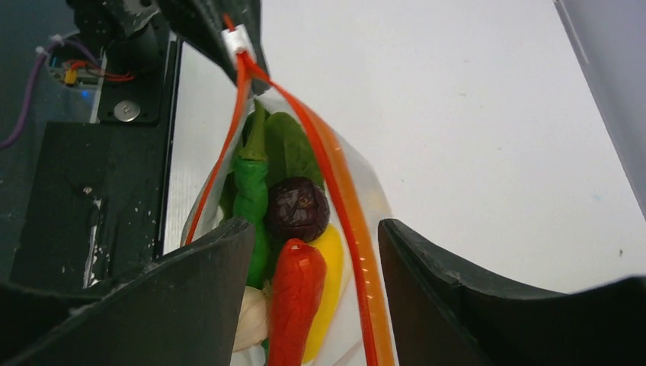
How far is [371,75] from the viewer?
508 mm

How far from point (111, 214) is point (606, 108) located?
0.790 m

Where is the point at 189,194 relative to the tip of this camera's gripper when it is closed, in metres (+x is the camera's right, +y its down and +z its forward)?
(-0.155, -0.003, 0.245)

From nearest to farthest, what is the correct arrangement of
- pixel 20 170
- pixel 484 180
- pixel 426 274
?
pixel 426 274
pixel 20 170
pixel 484 180

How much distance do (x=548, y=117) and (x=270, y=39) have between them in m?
0.473

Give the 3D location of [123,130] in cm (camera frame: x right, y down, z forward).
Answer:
(-24.3, -6.4, 40.4)

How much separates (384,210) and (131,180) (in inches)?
12.20

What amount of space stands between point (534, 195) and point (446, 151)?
0.479 feet

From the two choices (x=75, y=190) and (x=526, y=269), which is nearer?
(x=75, y=190)

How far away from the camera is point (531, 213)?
0.470 metres

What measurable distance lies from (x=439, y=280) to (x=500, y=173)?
18.64 inches

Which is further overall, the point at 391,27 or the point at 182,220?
the point at 391,27

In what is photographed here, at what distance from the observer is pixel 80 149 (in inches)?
15.15

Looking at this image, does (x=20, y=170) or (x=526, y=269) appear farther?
(x=526, y=269)

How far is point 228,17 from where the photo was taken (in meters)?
0.139

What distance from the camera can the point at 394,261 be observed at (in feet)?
0.396

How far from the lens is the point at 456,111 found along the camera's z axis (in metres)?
0.512

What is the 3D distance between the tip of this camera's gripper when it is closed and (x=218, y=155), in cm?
30.2

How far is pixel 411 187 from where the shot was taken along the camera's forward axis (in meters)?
0.449

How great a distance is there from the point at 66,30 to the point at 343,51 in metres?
0.385

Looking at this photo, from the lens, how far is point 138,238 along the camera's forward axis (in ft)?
1.196

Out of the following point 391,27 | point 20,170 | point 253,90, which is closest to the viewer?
point 253,90

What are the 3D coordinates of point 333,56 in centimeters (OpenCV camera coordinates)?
(2.0, -19.4, 50.9)

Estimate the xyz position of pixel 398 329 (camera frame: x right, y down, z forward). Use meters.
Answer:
(0.027, 0.052, 0.115)

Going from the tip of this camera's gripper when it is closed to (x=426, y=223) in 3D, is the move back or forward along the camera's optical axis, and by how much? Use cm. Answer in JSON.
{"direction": "forward", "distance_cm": 28.4}

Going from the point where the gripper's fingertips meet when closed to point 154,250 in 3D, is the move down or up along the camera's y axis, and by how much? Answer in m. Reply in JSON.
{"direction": "down", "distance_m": 0.059}

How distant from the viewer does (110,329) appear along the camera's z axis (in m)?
0.051
